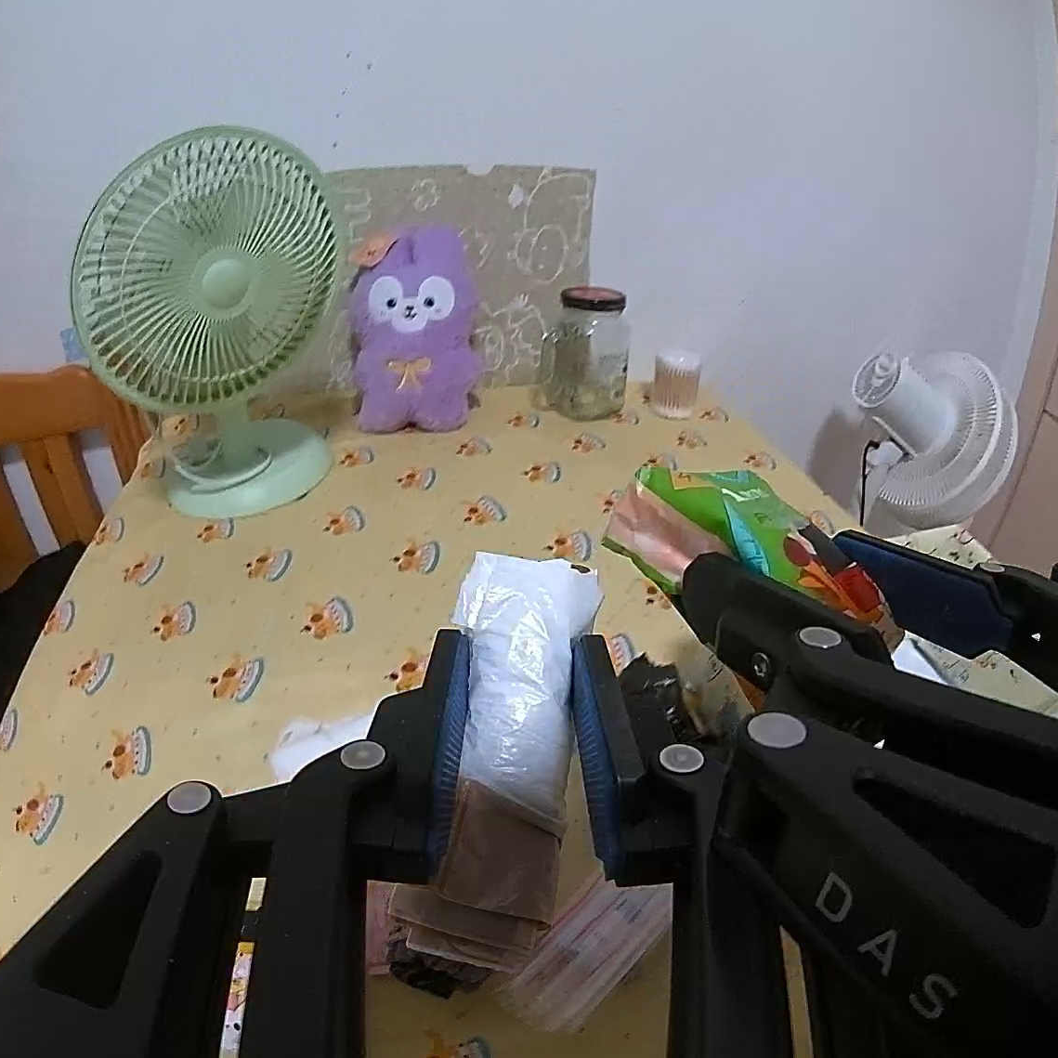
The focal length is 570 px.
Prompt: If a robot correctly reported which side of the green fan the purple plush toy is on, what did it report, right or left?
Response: Right.

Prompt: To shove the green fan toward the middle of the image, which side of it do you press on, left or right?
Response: Left.

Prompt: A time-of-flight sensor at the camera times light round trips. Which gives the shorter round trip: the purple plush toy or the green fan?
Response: The green fan.

